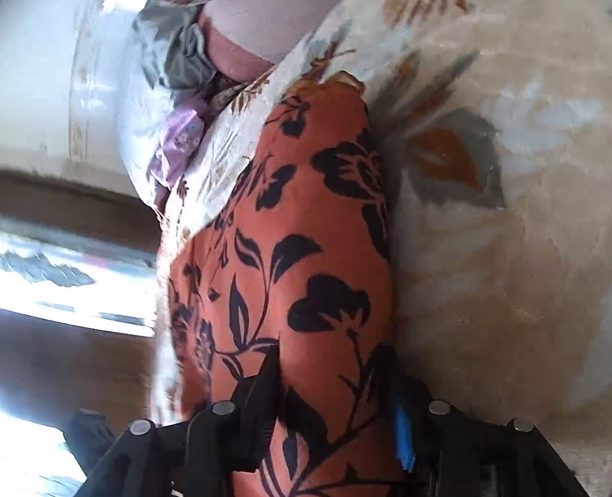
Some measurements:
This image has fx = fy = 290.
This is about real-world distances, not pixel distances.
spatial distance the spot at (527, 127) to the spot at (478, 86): 0.041m
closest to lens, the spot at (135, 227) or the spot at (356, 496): the spot at (356, 496)
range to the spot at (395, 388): 0.081m
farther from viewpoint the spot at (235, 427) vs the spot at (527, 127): the spot at (527, 127)
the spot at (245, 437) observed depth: 0.066m
